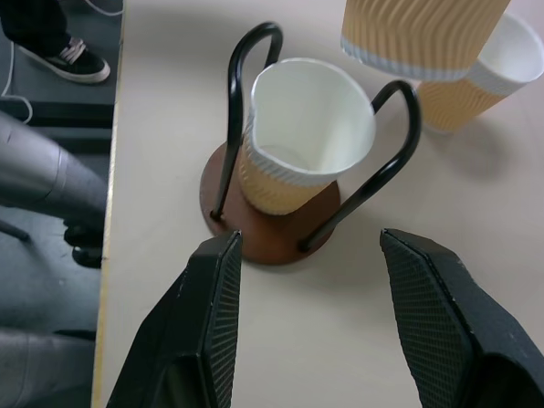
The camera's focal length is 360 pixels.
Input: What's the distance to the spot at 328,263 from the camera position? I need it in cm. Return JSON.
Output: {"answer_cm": 27}
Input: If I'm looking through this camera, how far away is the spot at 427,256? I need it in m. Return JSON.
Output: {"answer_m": 0.08}
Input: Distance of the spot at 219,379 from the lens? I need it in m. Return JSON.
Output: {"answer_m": 0.07}
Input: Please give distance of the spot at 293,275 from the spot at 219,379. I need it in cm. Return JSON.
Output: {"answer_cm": 20}
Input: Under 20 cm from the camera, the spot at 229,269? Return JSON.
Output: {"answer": true}
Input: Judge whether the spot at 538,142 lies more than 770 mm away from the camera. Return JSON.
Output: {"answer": false}
